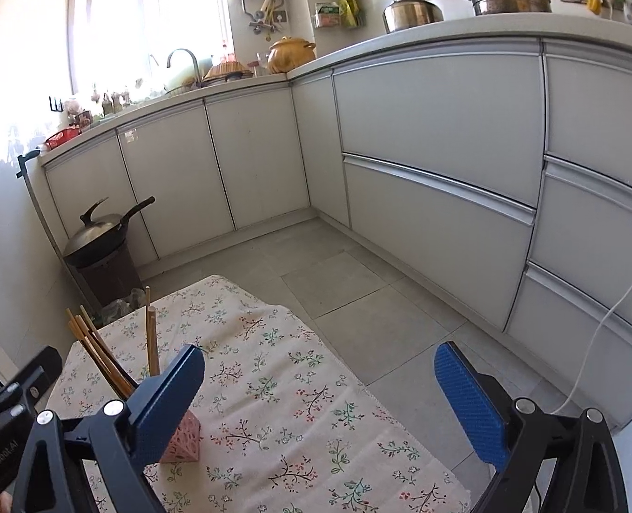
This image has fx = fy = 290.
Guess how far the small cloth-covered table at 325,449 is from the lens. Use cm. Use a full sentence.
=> From the lens, the small cloth-covered table at 325,449 is about 28.8 cm away.
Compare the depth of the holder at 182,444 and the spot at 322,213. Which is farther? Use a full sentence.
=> Of the holder at 182,444 and the spot at 322,213, the camera is farther from the spot at 322,213.
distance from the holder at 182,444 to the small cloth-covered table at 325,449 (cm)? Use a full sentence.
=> The direct distance between the holder at 182,444 and the small cloth-covered table at 325,449 works out to 17.6 cm.
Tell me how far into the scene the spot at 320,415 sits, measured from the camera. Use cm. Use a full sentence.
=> Along the camera's viewing axis, the spot at 320,415 is 33.1 cm out.
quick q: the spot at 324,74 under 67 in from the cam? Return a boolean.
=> True
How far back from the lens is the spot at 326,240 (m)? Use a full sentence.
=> Looking through the camera, the spot at 326,240 is about 1.312 m away.
